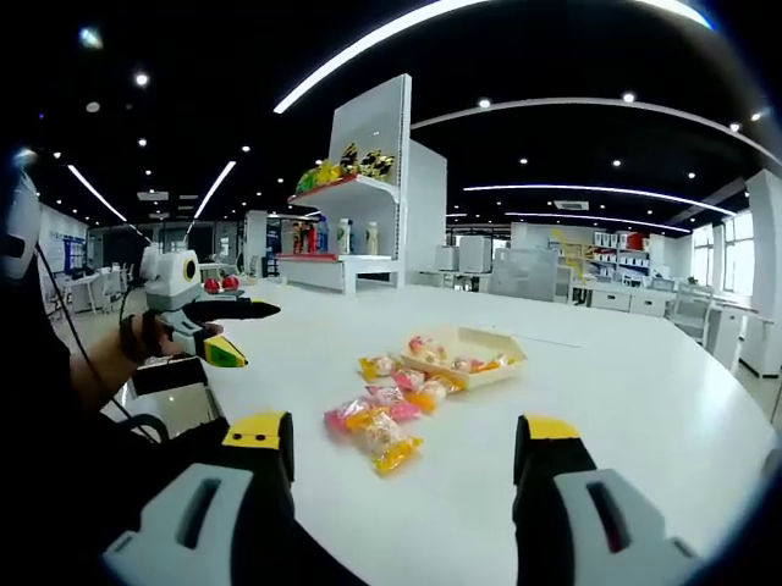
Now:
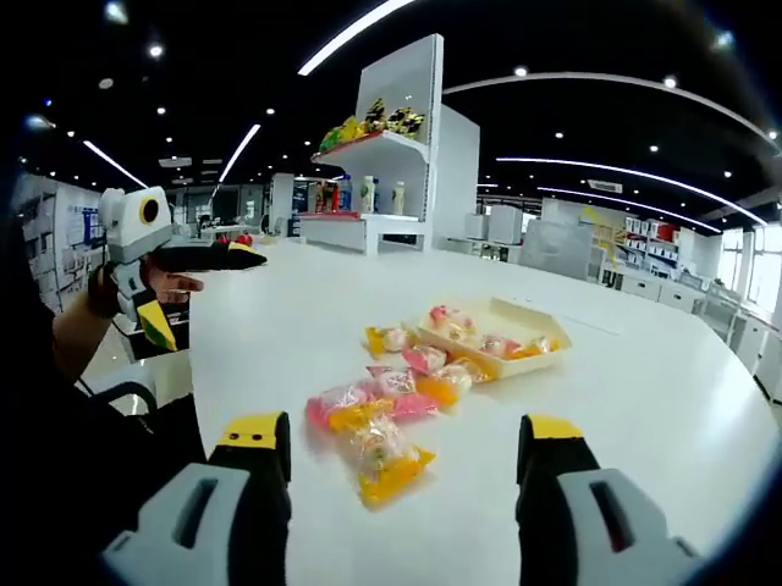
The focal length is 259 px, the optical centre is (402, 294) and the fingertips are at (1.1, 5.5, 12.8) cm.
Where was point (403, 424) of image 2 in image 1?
[398, 422]
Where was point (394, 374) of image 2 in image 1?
[386, 389]
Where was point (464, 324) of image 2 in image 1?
[438, 351]
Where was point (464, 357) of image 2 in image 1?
[439, 374]
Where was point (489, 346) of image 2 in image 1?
[457, 365]
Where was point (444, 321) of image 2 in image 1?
[420, 349]
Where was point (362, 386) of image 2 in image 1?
[364, 399]
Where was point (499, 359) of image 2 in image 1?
[466, 374]
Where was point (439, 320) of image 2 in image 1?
[416, 349]
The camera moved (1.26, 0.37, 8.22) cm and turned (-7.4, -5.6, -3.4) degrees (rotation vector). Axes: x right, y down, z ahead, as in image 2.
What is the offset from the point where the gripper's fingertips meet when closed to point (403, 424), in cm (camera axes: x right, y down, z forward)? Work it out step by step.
Same point in image 1: (398, 422)
Lens distortion: too large to triangulate
Depth ≈ 18.6 cm
Right of the camera ≈ 0.1 cm
Down from the camera ≈ 10.3 cm
From the fingertips = (right, down, depth) − fingertips = (0.1, 10.3, 18.6) − (1.1, 5.5, 12.8) = (-1.0, 4.8, 5.8) cm
Would the fingertips close on that exact spot? no
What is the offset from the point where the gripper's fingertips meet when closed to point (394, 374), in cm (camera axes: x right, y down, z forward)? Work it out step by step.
Same point in image 1: (386, 389)
Lens distortion: too large to triangulate
Depth ≈ 21.6 cm
Right of the camera ≈ -0.7 cm
Down from the camera ≈ 6.9 cm
From the fingertips = (right, down, depth) − fingertips = (-0.7, 6.9, 21.6) − (1.1, 5.5, 12.8) = (-1.8, 1.4, 8.8) cm
Would the fingertips close on that exact spot? no
